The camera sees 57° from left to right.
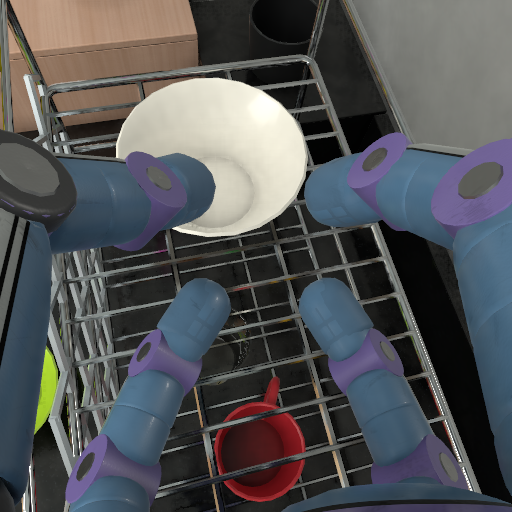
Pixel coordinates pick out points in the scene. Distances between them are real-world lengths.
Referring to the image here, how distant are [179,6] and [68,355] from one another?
1.565ft

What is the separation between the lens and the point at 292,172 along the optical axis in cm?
32.9

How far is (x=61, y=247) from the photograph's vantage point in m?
0.100

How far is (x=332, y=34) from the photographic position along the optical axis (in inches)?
25.51

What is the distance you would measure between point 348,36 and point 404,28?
0.129 metres

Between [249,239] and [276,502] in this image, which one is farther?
[249,239]

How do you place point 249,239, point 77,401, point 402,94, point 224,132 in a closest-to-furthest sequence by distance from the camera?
point 77,401 → point 224,132 → point 402,94 → point 249,239

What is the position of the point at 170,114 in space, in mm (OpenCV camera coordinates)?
(-63, -104, 347)

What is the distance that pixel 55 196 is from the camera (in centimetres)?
9.0

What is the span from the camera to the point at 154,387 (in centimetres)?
16.0

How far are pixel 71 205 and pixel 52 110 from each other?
0.379 m

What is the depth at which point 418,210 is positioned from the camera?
105 millimetres

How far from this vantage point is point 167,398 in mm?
161

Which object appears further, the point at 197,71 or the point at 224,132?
the point at 197,71

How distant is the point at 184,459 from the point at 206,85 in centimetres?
38.7

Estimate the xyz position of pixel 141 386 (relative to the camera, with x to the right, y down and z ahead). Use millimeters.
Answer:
(-39, 44, 160)

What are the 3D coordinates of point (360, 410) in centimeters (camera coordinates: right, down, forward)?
(3.6, 5.3, 16.0)

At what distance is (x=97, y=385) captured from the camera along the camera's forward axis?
38.9 centimetres

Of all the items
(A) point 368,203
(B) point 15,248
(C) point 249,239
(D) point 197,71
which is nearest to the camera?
(B) point 15,248

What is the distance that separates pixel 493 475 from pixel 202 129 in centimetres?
45.4

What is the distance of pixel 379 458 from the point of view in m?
0.152

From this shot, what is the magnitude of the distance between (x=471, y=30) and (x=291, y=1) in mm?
240

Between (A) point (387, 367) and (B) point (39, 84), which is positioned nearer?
(A) point (387, 367)
